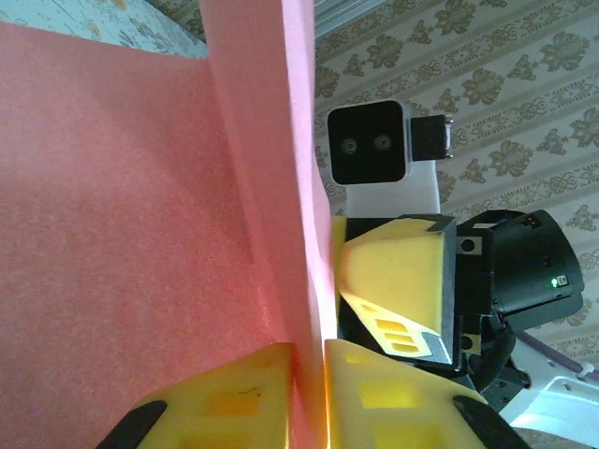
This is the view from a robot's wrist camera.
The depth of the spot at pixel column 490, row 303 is 163 mm.
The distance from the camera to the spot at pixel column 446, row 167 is 685 mm.
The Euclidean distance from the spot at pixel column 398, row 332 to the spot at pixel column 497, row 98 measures 672 mm.
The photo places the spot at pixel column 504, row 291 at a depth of 218 mm.
